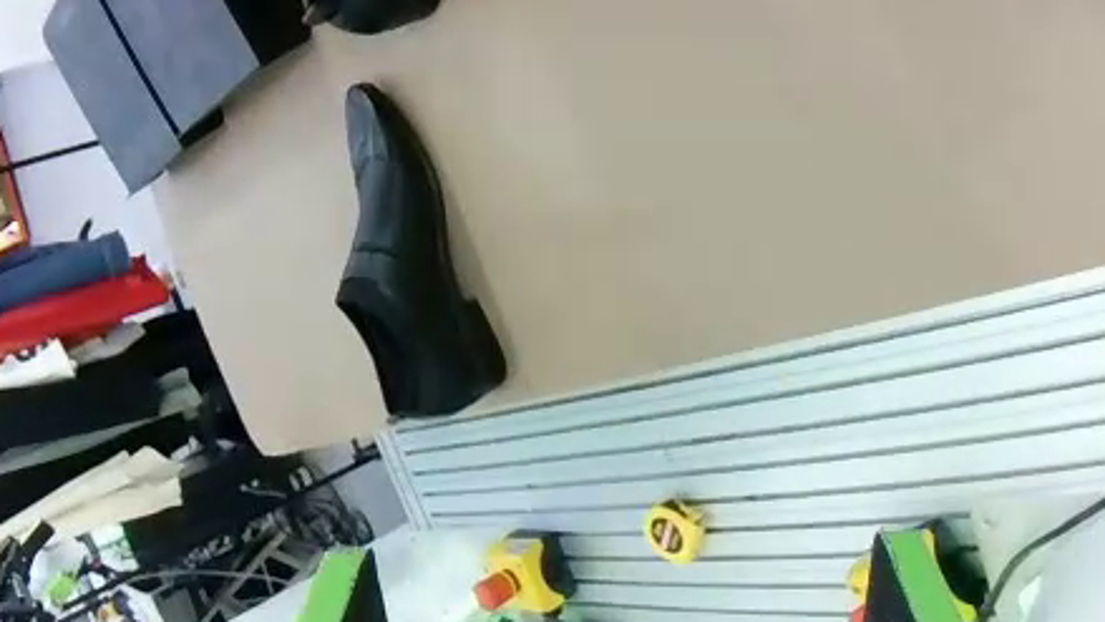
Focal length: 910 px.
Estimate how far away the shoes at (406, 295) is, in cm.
74.3
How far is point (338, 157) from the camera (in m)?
0.801
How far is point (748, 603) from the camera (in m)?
0.842
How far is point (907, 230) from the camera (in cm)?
47.0
